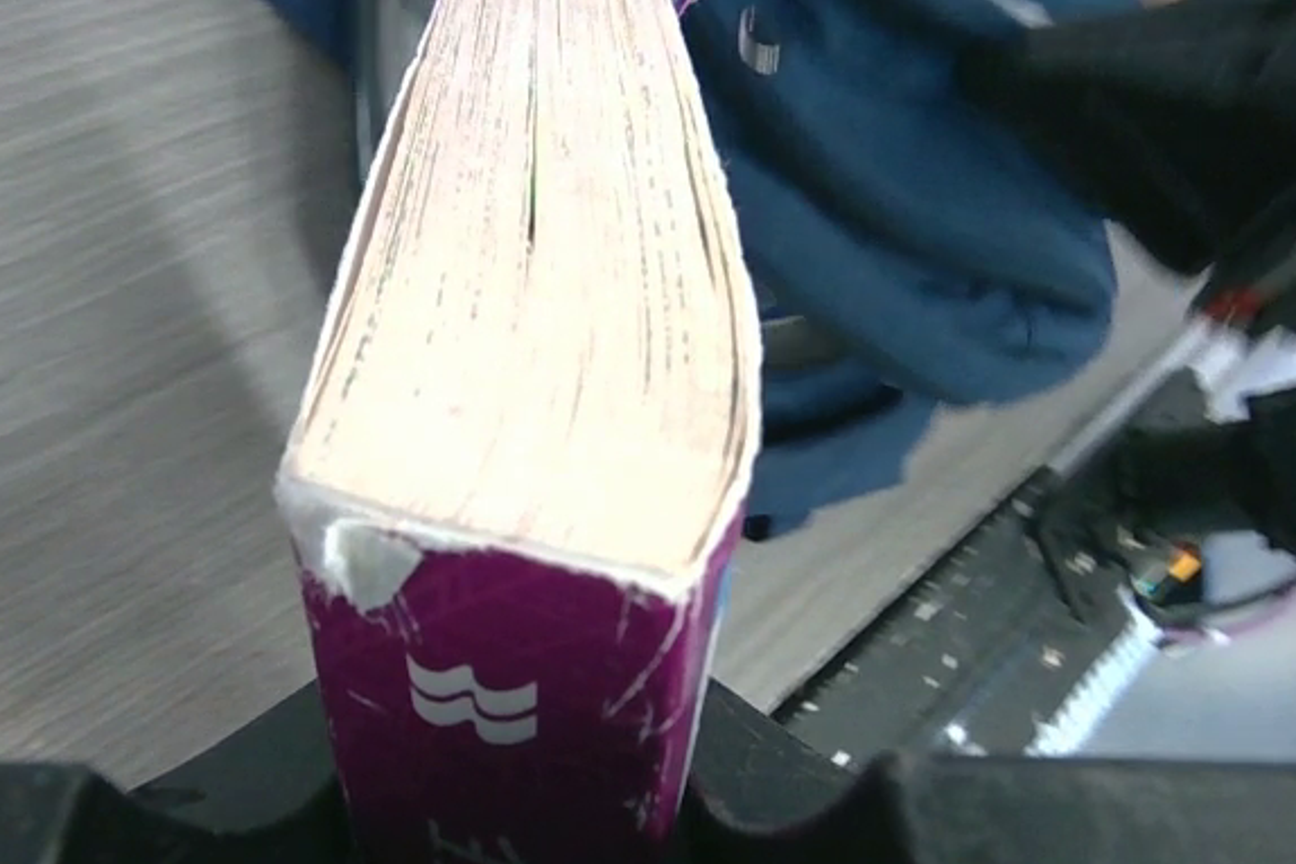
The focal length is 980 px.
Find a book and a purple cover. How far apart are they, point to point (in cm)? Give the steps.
Book: pixel (522, 443), depth ≈ 6.0 cm
Purple cover: pixel (515, 682), depth ≈ 6.2 cm
Gap across the image ≈ 1.5 cm
Depth gap = 6.2 - 6.0 = 0.2 cm
Distance = √(gap across the image² + depth gap²) = √(1.5² + 0.2²) = 1.5 cm
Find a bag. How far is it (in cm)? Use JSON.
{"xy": [929, 253], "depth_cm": 26.2}
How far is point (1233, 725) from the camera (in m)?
0.595
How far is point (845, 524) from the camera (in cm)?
45.1
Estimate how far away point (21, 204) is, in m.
0.294
